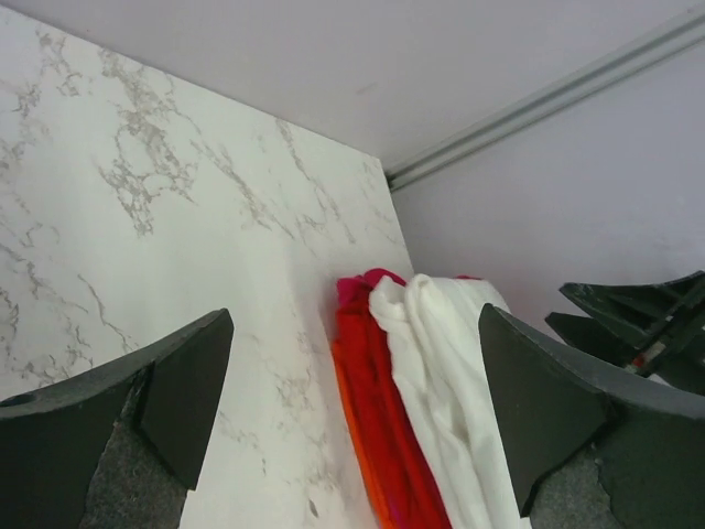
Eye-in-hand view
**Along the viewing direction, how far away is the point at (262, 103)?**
Looks like 40.6 cm.

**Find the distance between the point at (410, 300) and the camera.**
Somewhere near 32.1 cm.

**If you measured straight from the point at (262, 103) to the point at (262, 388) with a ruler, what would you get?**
26.1 cm

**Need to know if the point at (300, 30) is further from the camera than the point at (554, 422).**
yes

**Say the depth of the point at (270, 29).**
Looks like 32.1 cm.

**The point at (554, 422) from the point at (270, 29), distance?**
About 33.0 cm.

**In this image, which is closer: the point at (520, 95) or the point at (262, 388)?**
The point at (262, 388), it seems.

